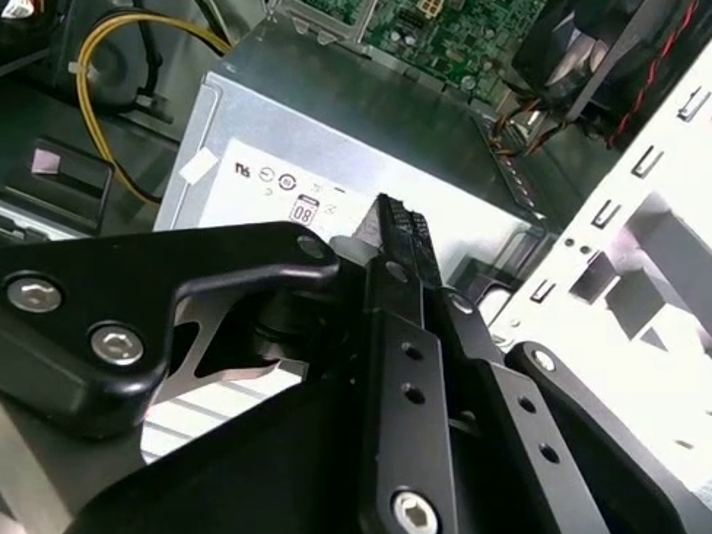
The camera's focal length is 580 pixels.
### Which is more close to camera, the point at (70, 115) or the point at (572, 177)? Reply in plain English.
Looks like the point at (572, 177).

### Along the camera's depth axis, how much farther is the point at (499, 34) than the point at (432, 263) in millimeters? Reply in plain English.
Looks like 180 mm.

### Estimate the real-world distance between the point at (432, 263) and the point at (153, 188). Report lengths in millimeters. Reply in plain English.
~217 mm

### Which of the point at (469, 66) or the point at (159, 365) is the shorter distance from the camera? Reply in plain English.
Looks like the point at (159, 365).

